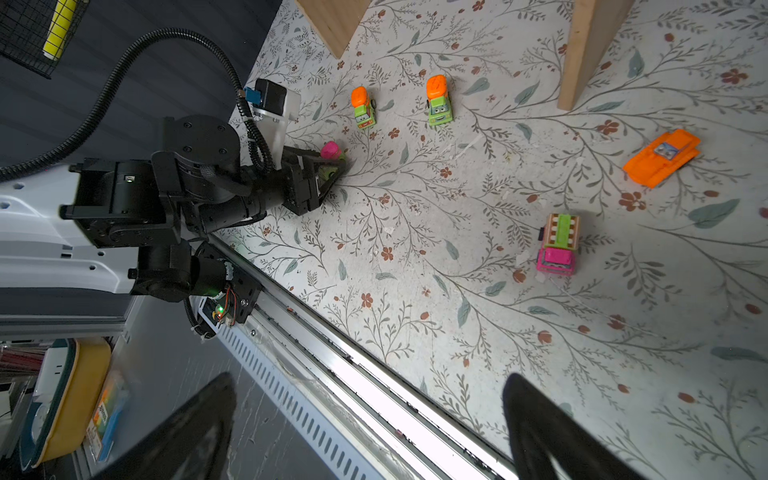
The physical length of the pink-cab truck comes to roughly 52 mm.
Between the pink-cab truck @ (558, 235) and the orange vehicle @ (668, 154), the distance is 102 mm.
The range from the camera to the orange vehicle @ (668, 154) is 223 mm.
